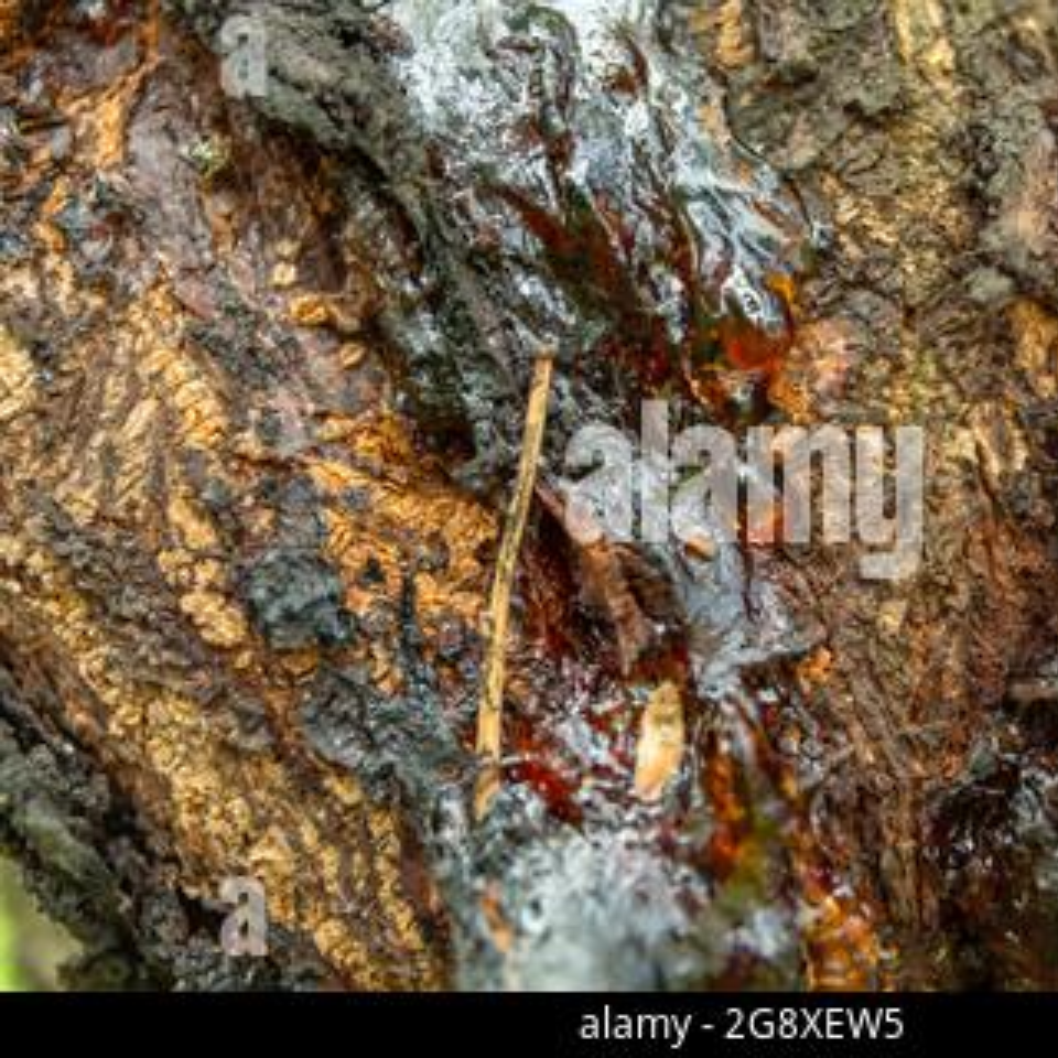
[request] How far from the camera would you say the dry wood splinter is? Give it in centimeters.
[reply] 33.4 cm
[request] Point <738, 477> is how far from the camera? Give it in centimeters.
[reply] 34.6 cm
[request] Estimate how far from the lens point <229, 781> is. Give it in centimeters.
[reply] 33.6 cm
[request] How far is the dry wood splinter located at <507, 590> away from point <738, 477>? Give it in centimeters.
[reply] 3.7 cm
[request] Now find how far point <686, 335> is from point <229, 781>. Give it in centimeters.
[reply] 8.9 cm
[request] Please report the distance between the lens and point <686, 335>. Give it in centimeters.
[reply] 35.1 cm
